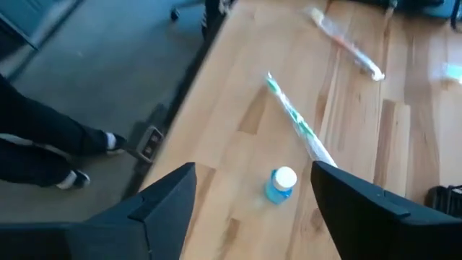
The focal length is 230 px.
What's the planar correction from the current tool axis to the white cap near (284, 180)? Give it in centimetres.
The gripper should go 4.2 centimetres right and 8.3 centimetres down.

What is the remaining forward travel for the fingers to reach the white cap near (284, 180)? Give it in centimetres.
It's 11.8 centimetres.

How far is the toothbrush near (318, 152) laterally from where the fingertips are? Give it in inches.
Estimate: 4.4 inches right.

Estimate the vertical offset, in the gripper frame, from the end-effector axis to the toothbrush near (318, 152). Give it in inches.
The gripper should go 3.9 inches down.

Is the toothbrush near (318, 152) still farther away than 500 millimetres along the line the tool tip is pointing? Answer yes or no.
No

